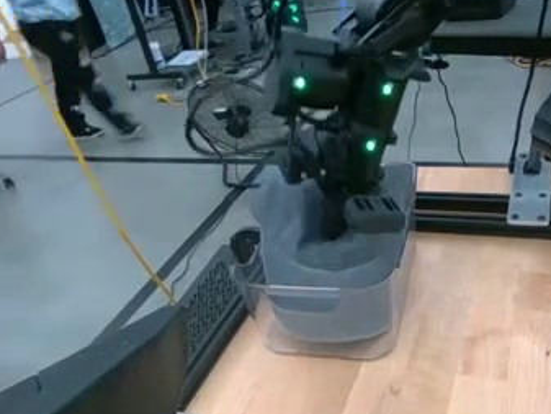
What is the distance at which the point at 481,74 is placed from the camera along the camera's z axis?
331.5cm

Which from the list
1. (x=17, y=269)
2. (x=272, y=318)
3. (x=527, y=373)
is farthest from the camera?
(x=17, y=269)

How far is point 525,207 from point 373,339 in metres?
0.289

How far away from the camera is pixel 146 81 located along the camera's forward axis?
4927mm

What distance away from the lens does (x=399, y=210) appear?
1.654 feet

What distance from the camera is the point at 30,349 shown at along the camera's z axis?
2.024 m

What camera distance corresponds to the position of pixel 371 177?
515 millimetres

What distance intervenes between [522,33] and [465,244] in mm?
502

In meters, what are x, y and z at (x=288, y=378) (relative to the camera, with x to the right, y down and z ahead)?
(0.014, 0.176, 0.538)

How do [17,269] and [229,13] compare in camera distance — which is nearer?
[17,269]

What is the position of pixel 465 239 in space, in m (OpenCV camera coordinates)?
(0.248, 0.043, 0.673)

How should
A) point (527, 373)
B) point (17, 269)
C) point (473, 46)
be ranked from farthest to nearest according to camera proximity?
point (17, 269) → point (473, 46) → point (527, 373)

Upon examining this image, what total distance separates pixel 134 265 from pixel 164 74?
8.702 ft

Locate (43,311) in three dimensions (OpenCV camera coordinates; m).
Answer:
(-0.941, 0.429, 2.218)

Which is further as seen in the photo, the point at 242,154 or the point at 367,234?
the point at 242,154

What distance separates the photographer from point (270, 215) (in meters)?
0.574

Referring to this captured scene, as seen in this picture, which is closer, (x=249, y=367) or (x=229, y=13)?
(x=249, y=367)

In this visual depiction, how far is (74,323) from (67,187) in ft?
4.520

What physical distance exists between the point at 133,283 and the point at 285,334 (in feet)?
5.854

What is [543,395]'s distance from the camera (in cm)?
45.2

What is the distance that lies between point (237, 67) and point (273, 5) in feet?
2.902

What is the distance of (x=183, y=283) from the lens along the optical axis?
85.32 inches

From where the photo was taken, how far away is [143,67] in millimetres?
5111
